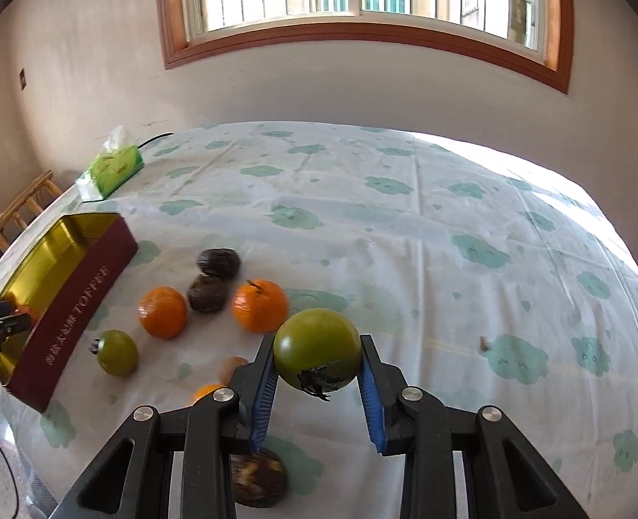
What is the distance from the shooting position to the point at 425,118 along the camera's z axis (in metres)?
0.770

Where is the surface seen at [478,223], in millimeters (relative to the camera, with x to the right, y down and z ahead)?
(192, -45, 286)

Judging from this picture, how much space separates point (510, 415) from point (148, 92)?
1489 millimetres

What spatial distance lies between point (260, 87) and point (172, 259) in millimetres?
853

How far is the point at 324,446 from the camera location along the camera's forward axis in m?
0.134

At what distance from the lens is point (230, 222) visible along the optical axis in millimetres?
294

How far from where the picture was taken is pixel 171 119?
0.987m

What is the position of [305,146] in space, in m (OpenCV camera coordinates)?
(-0.023, -0.202, 0.457)

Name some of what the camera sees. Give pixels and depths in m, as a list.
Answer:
- green tomato (317, 353): 0.093 m
- small brown scrap (483, 343): 0.177 m

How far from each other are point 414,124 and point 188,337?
2.946 feet

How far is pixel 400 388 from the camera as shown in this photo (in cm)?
7.9

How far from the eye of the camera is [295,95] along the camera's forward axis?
32.65 inches

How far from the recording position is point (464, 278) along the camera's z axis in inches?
8.91

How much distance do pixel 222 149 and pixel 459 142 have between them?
0.491 meters

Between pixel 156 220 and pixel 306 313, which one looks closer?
pixel 306 313

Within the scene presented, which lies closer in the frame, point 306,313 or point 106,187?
point 306,313

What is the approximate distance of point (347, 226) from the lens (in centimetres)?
28.3

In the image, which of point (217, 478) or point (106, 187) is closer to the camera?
point (217, 478)
